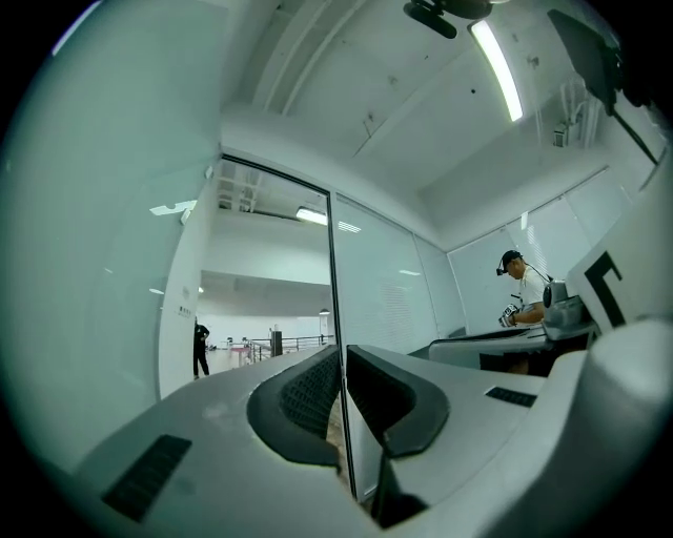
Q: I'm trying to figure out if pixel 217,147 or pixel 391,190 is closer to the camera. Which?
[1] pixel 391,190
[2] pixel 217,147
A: 2
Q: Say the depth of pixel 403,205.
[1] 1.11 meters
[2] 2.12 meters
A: 2
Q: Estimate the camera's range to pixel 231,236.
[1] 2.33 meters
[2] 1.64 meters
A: 1
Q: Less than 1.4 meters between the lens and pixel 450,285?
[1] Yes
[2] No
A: 2
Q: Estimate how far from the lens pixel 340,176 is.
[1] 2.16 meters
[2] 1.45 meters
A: 2
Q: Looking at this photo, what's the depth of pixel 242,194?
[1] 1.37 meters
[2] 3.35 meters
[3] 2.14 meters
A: 3
